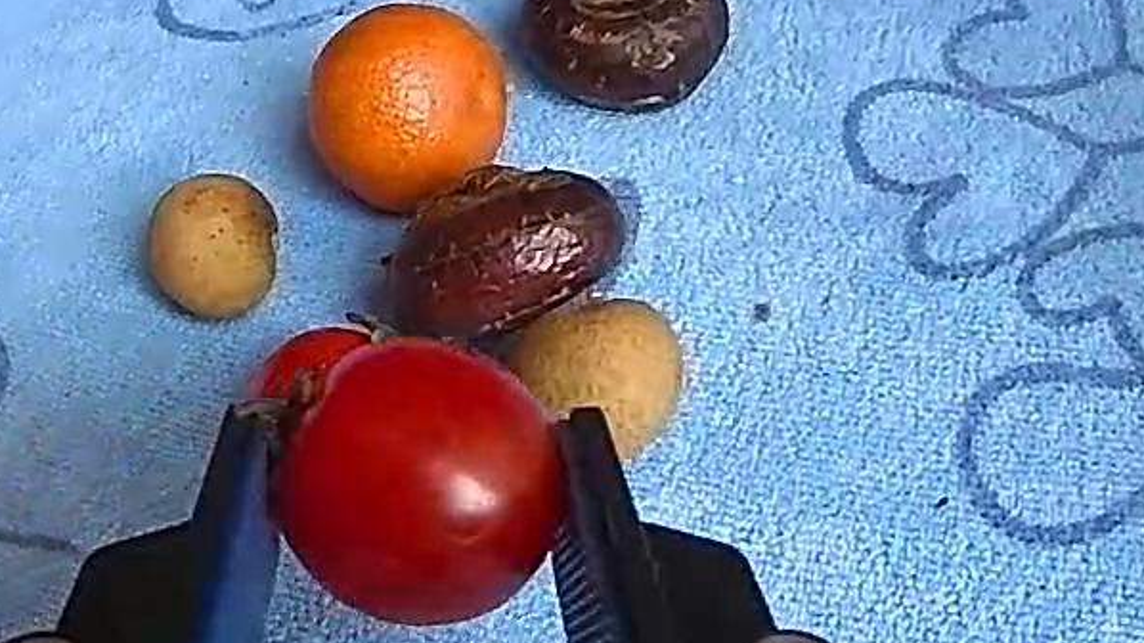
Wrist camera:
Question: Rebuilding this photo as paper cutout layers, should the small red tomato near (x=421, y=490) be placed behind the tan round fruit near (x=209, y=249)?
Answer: no

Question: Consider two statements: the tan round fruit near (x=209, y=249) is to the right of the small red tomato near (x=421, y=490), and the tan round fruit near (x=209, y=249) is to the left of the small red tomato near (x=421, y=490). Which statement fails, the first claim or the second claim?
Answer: the first claim

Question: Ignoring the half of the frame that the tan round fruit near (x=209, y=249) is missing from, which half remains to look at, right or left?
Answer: left

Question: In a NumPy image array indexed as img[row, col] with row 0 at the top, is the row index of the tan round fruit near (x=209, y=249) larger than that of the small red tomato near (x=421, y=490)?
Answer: no

